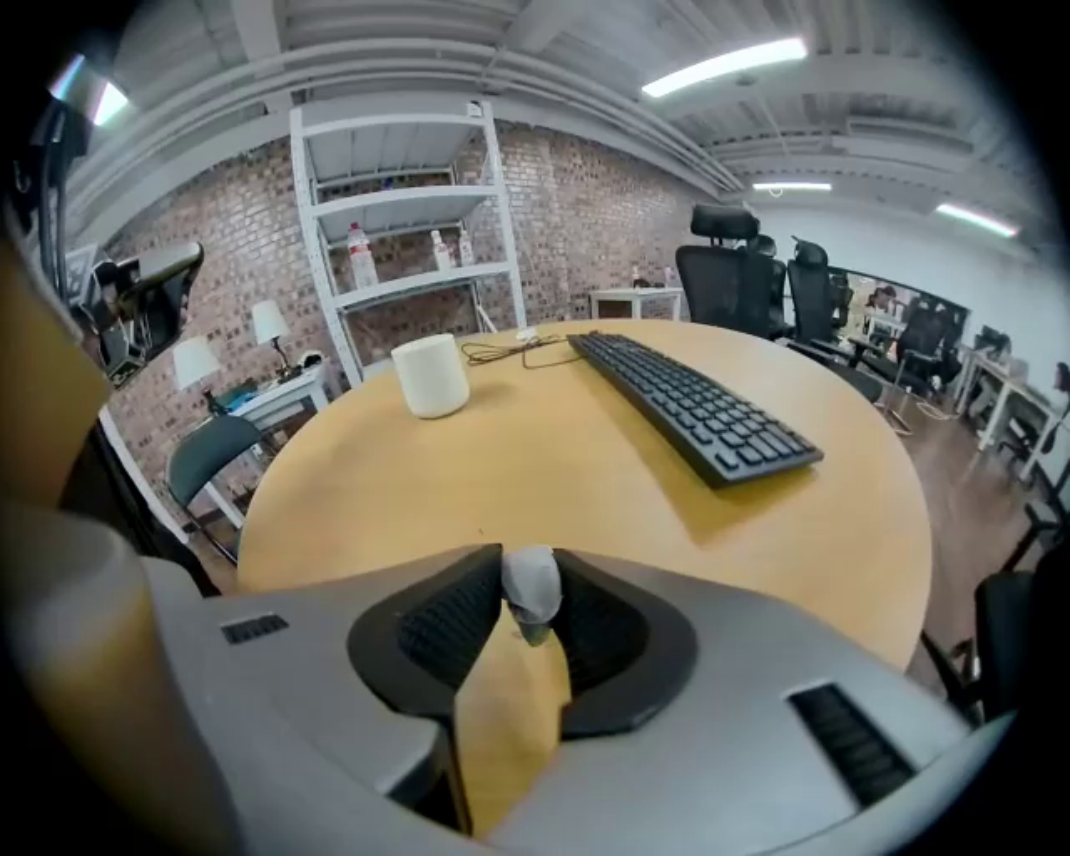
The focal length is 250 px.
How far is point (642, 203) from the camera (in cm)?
207.7
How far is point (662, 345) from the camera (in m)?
0.463
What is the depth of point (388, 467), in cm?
23.0
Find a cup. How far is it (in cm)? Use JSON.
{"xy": [432, 377], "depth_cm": 28.3}
